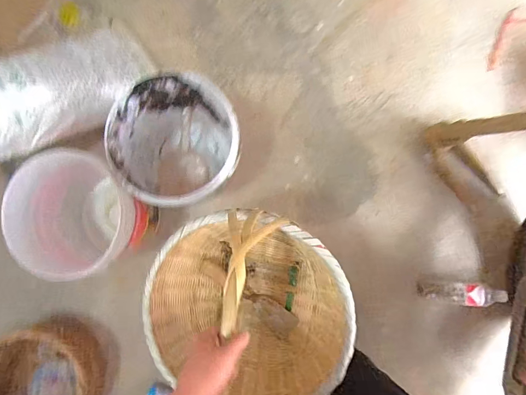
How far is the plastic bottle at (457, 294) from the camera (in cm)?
97.0
